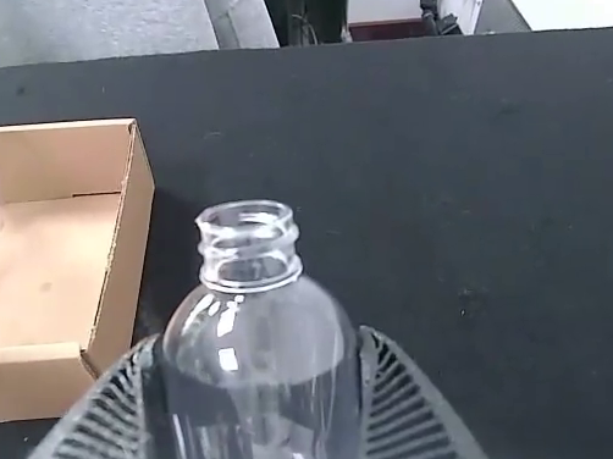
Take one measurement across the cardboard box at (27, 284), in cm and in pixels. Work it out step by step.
True span ≈ 15.0 cm
Edge pixels: (27, 126), (27, 418)
Span in pixels = 418 − 126 = 292 px
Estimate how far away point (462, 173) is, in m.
0.310
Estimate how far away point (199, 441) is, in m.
0.110
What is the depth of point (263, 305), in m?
0.108
